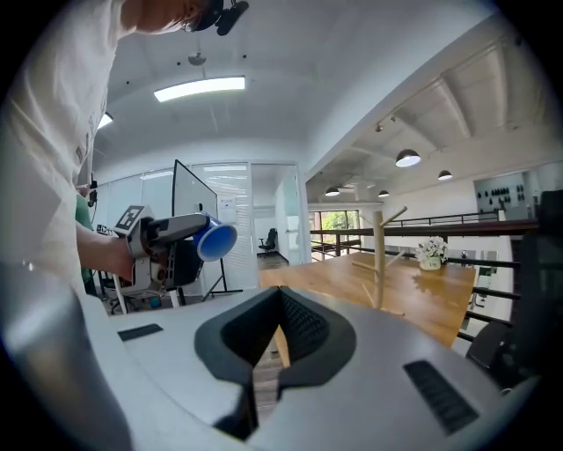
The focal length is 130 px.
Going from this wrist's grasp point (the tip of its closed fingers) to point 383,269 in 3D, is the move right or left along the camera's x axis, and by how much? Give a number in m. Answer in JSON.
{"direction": "right", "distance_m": 0.215}

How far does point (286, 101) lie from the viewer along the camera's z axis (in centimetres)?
215.6

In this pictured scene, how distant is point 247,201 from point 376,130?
2.977 meters

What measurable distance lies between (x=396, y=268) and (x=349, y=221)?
7008mm

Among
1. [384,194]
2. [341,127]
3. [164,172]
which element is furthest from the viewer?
[384,194]

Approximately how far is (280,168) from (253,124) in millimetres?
1162

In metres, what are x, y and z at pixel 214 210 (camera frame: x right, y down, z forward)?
(-1.038, -0.182, 1.881)

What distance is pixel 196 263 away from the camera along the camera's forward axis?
220mm

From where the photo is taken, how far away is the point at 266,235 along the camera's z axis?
17.572 feet

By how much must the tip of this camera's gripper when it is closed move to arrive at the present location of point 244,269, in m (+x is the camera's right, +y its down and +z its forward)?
(-0.670, 0.772, 2.106)

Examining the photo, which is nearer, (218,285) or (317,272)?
(317,272)

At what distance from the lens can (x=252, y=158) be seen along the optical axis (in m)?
2.410

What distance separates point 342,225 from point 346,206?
112.0 centimetres

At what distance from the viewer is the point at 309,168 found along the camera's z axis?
96.76 inches

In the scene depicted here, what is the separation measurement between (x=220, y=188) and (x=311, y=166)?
1.723m

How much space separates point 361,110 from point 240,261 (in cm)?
270.5

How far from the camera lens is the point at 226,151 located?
2321 millimetres

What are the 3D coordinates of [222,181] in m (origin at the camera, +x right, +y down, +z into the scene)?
(-1.102, -0.764, 2.239)

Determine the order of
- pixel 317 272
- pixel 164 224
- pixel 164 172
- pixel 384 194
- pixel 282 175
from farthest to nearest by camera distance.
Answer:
pixel 384 194 → pixel 282 175 → pixel 164 172 → pixel 317 272 → pixel 164 224

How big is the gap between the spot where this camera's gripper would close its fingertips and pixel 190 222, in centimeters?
15.4

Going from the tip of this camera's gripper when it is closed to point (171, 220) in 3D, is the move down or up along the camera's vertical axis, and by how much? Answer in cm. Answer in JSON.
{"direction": "up", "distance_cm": 5.7}

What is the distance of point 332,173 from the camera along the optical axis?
5.660 metres

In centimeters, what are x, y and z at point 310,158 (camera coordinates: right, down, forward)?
(53.4, -126.5, 241.5)

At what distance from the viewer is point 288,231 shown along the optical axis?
125.23 inches

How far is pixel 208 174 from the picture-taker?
219.1 cm

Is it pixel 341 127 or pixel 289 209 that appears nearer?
pixel 341 127

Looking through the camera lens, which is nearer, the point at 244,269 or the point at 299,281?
the point at 299,281
